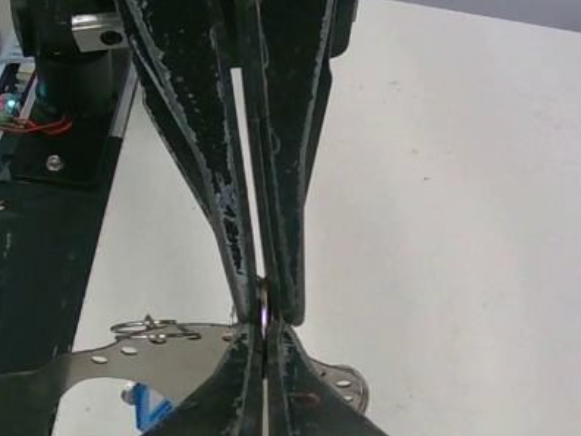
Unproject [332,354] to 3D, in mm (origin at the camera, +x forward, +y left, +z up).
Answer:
(448, -30, -98)

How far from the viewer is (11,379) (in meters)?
0.393

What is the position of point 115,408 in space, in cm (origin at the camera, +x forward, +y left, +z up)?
(39.4, 11.2, -12.2)

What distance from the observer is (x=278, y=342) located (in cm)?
12.7

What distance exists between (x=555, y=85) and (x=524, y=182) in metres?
0.179

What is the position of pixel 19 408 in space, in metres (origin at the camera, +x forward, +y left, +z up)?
(0.382, 0.169, -0.119)

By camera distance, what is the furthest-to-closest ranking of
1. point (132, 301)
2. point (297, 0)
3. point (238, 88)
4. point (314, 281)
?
point (314, 281)
point (132, 301)
point (238, 88)
point (297, 0)

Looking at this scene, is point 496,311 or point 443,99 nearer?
point 496,311

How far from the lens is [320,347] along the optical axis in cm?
45.0

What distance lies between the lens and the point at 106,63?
530 millimetres

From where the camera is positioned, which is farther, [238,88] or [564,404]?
[564,404]

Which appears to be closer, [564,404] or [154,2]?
[154,2]

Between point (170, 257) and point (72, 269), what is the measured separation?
0.072 m

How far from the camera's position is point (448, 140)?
62.6 cm

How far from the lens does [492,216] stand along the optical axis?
569 mm

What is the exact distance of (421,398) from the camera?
438 millimetres

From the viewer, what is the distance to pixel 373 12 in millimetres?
749

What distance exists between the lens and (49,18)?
45.6 cm

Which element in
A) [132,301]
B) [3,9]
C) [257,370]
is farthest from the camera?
[3,9]

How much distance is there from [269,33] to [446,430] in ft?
1.190

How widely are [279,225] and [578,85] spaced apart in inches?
27.24

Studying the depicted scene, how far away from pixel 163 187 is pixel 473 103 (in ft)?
1.129

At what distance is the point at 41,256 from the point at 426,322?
29.1 centimetres
